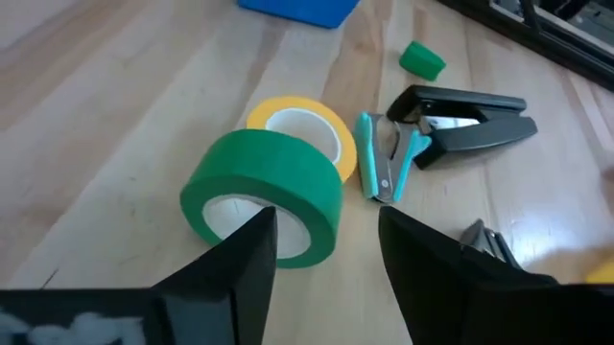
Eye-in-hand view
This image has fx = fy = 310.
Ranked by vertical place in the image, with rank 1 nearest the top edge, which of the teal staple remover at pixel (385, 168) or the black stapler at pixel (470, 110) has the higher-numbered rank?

The teal staple remover

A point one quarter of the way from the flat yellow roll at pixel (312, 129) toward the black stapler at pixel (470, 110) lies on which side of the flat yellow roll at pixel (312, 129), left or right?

Right

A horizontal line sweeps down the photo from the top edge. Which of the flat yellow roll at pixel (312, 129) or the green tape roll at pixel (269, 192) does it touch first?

The flat yellow roll

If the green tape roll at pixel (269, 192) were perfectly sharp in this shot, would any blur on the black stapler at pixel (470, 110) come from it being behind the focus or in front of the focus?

Behind the focus

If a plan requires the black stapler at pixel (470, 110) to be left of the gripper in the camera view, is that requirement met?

No

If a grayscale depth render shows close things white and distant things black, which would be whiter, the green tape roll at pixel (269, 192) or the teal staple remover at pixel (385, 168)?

The green tape roll

